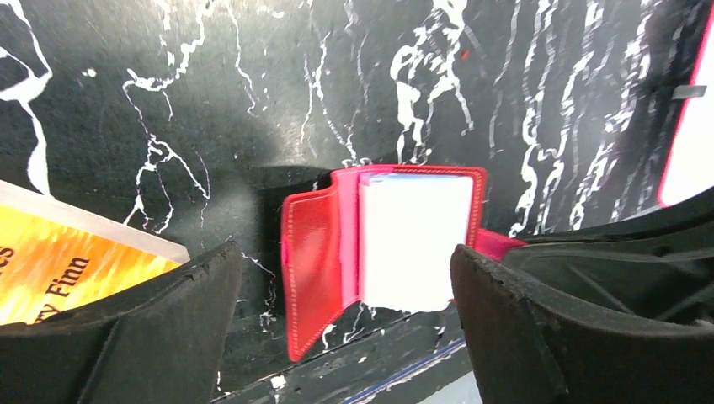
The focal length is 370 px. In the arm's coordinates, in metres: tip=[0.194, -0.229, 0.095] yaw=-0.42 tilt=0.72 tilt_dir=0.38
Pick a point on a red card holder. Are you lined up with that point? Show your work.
Red card holder: at (321, 212)
Spot straight below the gripper: (296, 209)
Error right in the image ≈ 0.017 m
Error up in the image ≈ -0.008 m
Image right, in the arm's axes = (cos(yaw), sin(yaw)) = (cos(-0.42), sin(-0.42)) = (0.913, -0.408)
Image up, in the arm's axes = (-sin(yaw), cos(yaw)) = (0.408, 0.913)
Move = error right × image right + error up × image up = 0.017 × (0.913, -0.408) + (-0.008) × (0.408, 0.913) = (0.012, -0.014) m
New position = tip + move = (0.194, -0.229) + (0.012, -0.014) = (0.206, -0.243) m
Distance to move = √(0.012² + (-0.014)²) = 0.018 m
Lined up (within 0.02 m)? 0.018 < 0.02, so yes
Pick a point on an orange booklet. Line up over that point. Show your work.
Orange booklet: at (67, 264)
Spot straight below the gripper: (296, 209)
Error right in the image ≈ -0.101 m
Error up in the image ≈ -0.008 m
Image right, in the arm's axes = (cos(yaw), sin(yaw)) = (cos(-0.42), sin(-0.42)) = (0.913, -0.408)
Image up, in the arm's axes = (-sin(yaw), cos(yaw)) = (0.408, 0.913)
Move = error right × image right + error up × image up = -0.101 × (0.913, -0.408) + (-0.008) × (0.408, 0.913) = (-0.095, 0.034) m
New position = tip + move = (0.194, -0.229) + (-0.095, 0.034) = (0.099, -0.195) m
Distance to move = √((-0.095)² + 0.034²) = 0.101 m
Lined up to begin with (within 0.02 m)? 0.101 ≥ 0.02, so no
